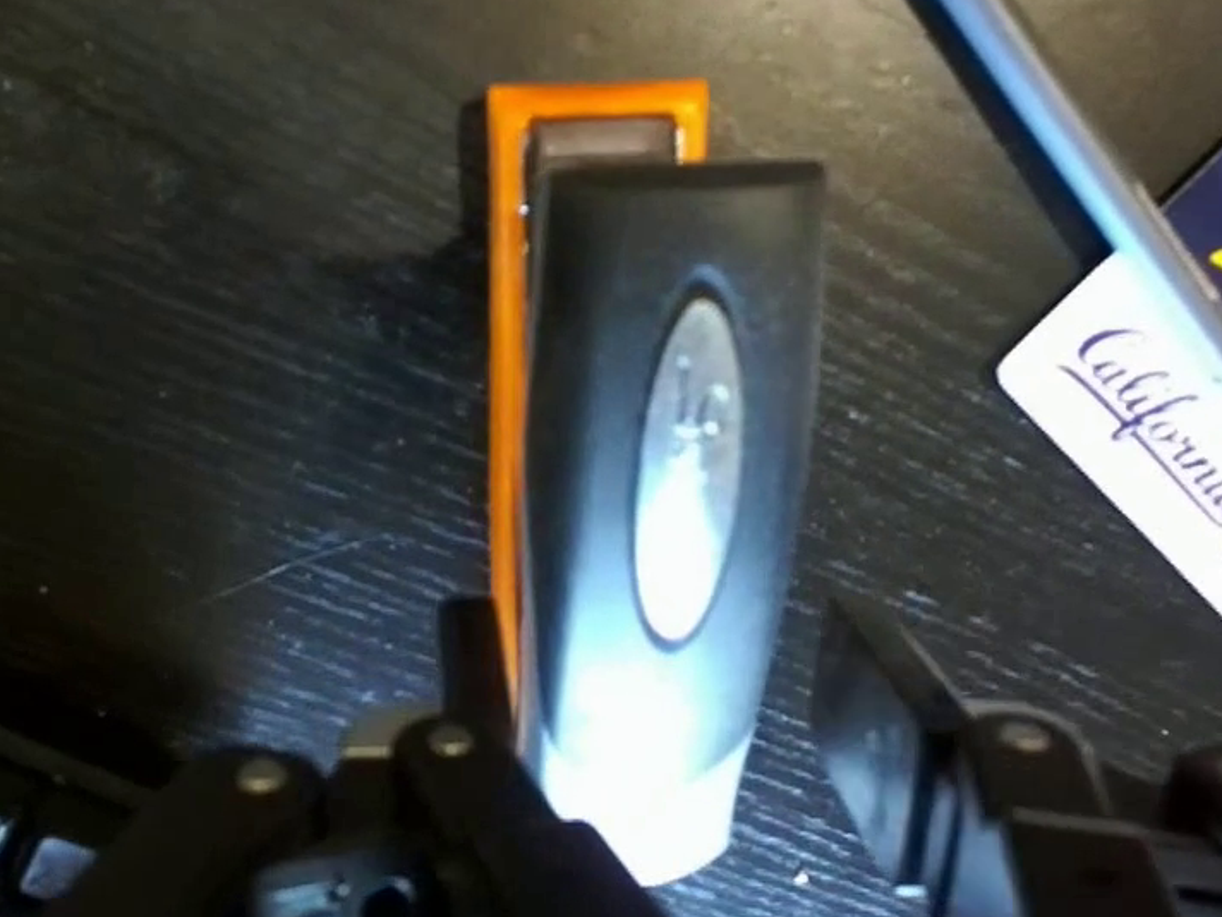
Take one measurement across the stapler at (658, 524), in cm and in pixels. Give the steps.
Real size ≈ 12.2 cm
Edge pixels: (655, 83), (661, 881)
Size in pixels = √((661 − 655)² + (881 − 83)²) = 798 px
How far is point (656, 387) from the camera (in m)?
0.142
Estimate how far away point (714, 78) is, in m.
0.208
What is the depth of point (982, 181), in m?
0.216
